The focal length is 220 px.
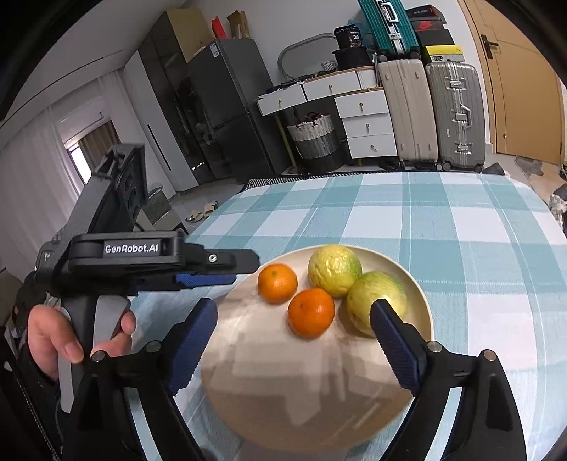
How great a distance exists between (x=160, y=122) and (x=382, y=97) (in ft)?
9.43

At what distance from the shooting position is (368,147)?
1499mm

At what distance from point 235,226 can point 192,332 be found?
14.45 inches

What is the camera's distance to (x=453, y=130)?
39.83 inches

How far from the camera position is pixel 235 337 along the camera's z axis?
0.21m

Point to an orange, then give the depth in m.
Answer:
(311, 311), 0.176 m

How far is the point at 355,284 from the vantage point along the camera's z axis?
0.17m

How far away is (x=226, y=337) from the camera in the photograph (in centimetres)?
21.0

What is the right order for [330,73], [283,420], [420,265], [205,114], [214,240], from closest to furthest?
[283,420]
[420,265]
[214,240]
[330,73]
[205,114]

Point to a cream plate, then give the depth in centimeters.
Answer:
[283, 398], 15.2 centimeters

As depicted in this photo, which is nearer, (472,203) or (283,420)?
(283,420)

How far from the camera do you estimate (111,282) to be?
109 mm

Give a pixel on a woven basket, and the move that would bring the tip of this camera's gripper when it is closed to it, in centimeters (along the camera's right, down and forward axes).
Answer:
(315, 140), offset (17.2, -88.5, 147.9)

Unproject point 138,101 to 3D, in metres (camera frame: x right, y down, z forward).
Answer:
(-2.393, -2.220, 2.145)

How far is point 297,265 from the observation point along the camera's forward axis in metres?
0.26

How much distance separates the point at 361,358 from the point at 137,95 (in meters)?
3.93

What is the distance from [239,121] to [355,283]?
6.800 feet

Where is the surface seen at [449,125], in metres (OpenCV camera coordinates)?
(1.040, -0.803, 1.004)

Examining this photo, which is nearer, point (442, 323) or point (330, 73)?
point (442, 323)

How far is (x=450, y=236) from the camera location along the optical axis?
0.22 metres
